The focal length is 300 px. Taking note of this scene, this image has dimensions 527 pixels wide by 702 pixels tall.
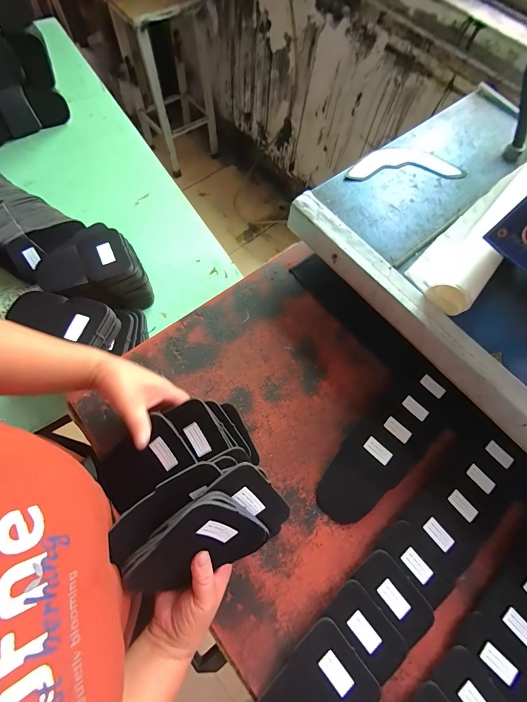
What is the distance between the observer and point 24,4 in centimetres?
57.7

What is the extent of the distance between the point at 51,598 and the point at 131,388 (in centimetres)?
20.6

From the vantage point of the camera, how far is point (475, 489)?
1.443 feet

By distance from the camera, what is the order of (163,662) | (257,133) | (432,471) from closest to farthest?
(163,662) → (432,471) → (257,133)

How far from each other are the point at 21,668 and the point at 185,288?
0.560 meters

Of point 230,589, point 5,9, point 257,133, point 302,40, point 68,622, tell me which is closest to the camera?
point 68,622

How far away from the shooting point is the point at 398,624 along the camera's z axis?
0.372 metres

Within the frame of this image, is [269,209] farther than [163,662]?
Yes

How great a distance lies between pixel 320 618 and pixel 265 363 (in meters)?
0.342

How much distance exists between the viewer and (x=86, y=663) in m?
0.202

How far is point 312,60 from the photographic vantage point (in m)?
1.143

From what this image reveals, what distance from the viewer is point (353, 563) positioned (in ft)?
1.327

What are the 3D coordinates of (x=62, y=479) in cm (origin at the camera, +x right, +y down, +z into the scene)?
(-16.2, 10.4, 24.5)

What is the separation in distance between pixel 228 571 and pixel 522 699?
0.374 metres

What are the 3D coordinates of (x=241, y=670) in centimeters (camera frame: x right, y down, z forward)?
(-2.7, 38.1, 36.2)

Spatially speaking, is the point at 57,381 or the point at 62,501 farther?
the point at 57,381

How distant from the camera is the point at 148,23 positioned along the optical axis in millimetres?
1128

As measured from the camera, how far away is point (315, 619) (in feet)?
1.229

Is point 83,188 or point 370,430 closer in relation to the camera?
point 370,430

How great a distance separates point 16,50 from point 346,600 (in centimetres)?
116.7

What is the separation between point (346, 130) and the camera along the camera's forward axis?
1.259 meters

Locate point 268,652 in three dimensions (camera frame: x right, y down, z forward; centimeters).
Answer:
(0.6, 36.4, 36.7)

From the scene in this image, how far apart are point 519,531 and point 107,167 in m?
1.063
